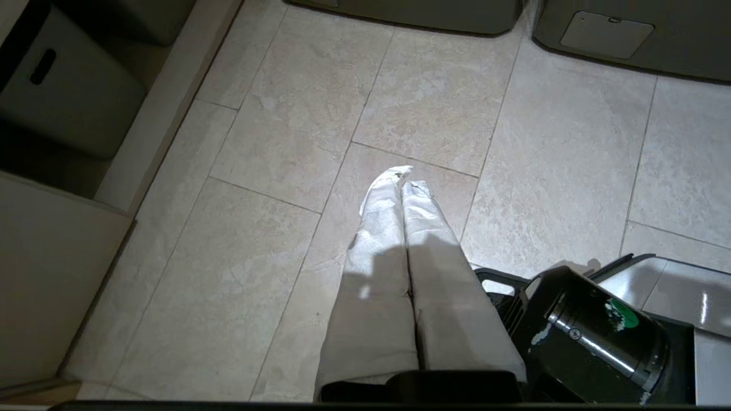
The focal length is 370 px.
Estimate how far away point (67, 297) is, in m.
0.869
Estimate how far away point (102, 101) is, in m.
0.917
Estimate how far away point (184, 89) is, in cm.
104.6
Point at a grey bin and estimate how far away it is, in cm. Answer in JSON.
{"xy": [63, 91], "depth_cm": 81.5}
